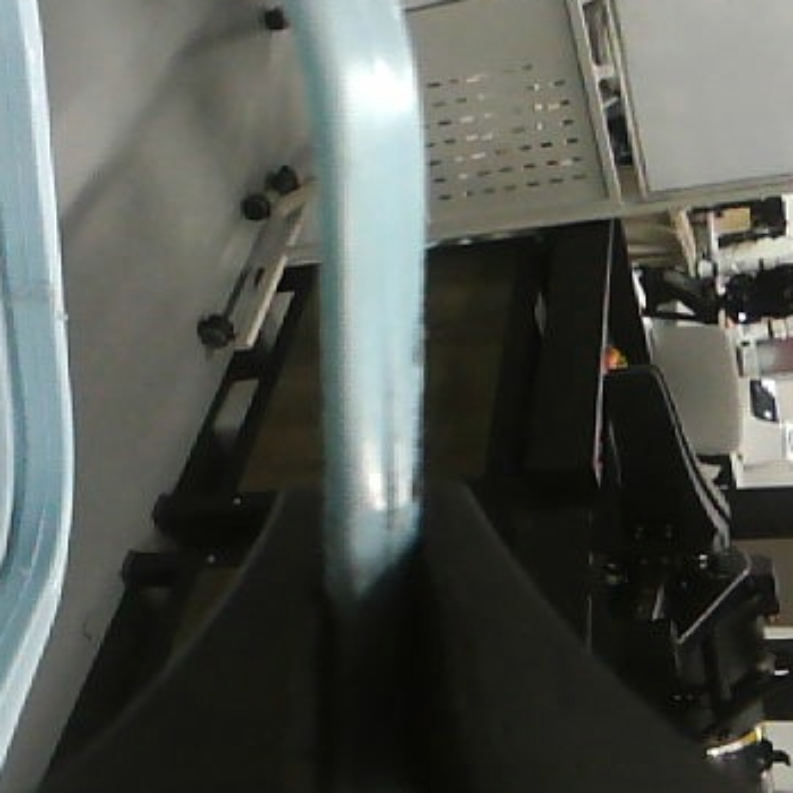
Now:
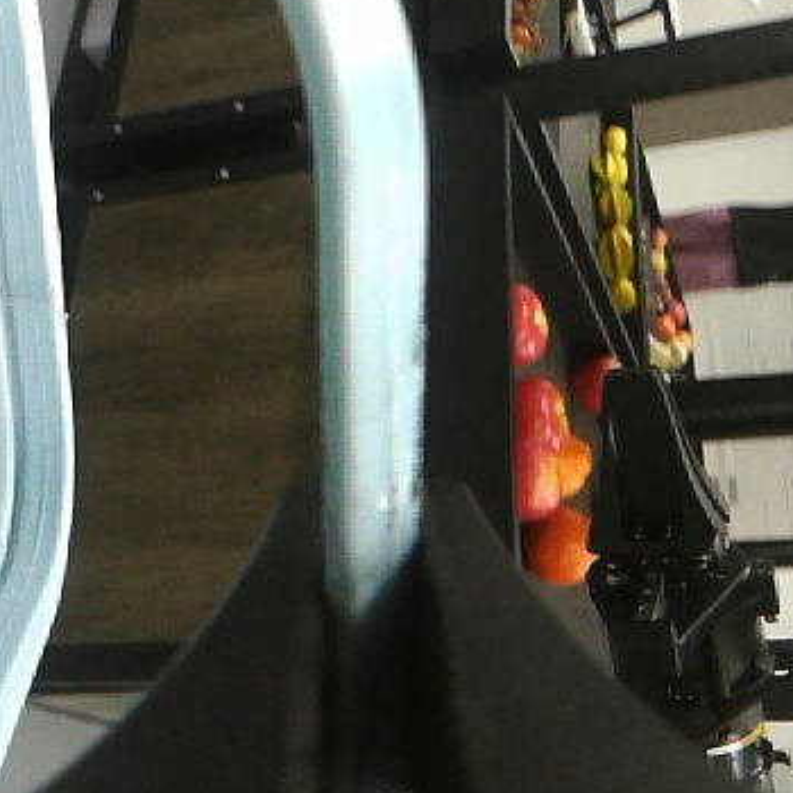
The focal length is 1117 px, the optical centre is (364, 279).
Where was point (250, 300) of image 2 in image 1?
hidden
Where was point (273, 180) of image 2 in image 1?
hidden
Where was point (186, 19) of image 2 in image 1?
[308, 420]
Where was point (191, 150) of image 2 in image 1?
hidden
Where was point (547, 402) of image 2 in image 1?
out of view
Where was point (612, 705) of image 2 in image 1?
on the gripper
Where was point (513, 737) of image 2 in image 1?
on the gripper
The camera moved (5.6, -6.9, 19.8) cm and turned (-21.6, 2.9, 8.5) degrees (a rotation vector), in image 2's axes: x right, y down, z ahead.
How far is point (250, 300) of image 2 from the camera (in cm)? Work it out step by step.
In image 1: hidden, so can't triangulate
Depth by eye ≈ 138.9 cm
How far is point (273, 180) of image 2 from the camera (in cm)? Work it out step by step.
In image 1: hidden, so can't triangulate
Depth by eye ≈ 146.8 cm
